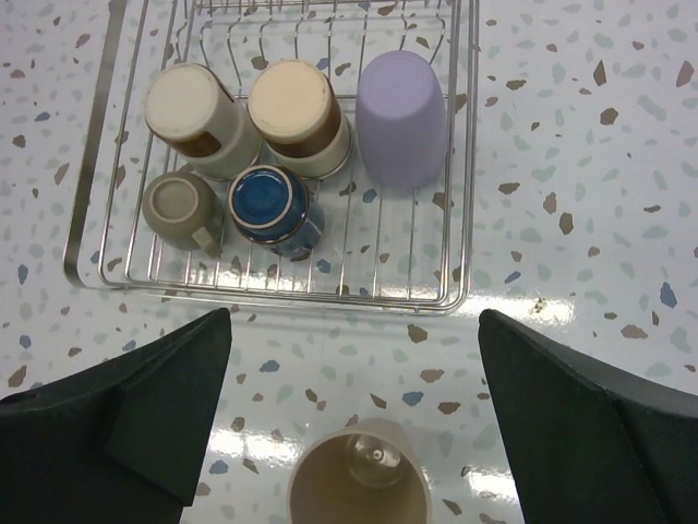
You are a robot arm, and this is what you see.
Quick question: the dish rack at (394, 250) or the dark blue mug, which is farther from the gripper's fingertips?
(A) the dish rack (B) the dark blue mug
A
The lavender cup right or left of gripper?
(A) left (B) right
B
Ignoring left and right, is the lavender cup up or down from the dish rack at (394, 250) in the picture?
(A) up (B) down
A
